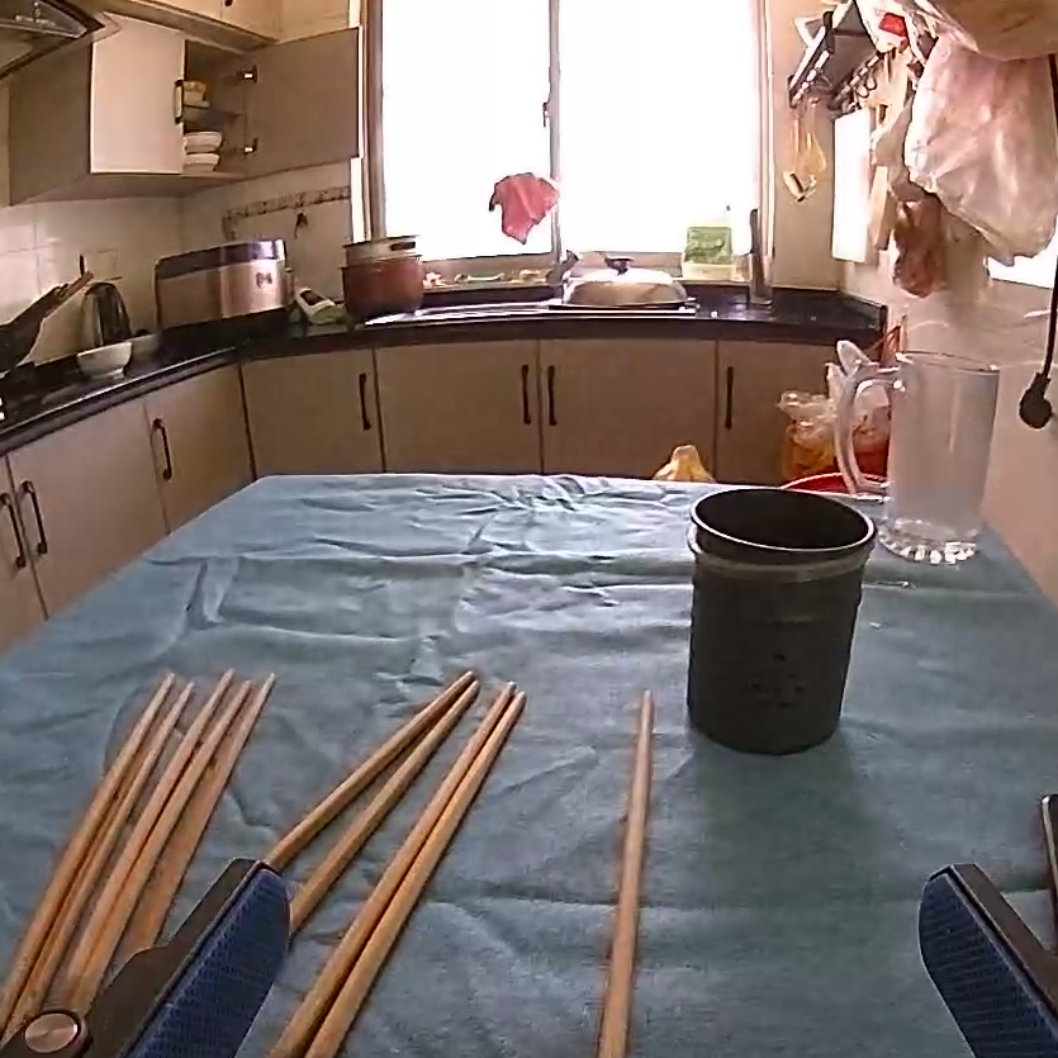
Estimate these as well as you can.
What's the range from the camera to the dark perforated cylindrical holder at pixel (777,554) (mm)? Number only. 298
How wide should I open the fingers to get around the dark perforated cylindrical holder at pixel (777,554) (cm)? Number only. 7.1
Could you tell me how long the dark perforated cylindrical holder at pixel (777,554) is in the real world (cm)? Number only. 12.4
